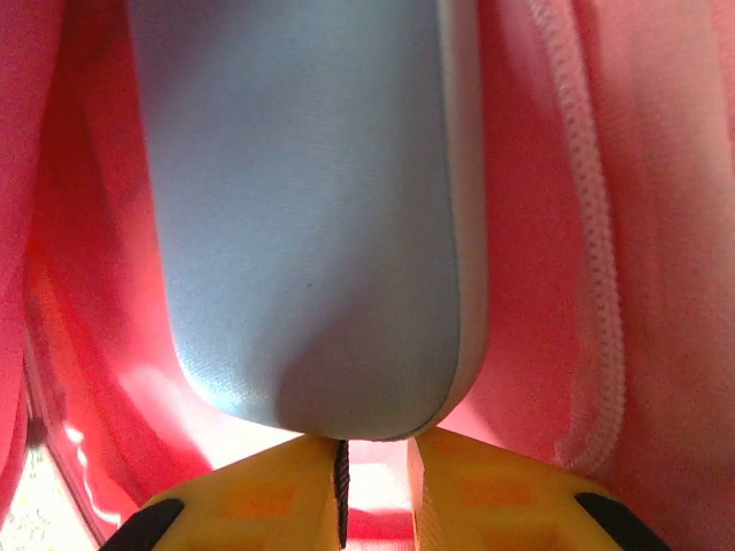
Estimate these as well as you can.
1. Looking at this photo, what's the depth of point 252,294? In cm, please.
8.1
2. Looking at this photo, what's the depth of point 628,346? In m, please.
0.091
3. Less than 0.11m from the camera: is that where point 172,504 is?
yes
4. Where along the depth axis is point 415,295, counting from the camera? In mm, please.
73
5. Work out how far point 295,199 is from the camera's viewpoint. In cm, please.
7.6
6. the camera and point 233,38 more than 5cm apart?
yes
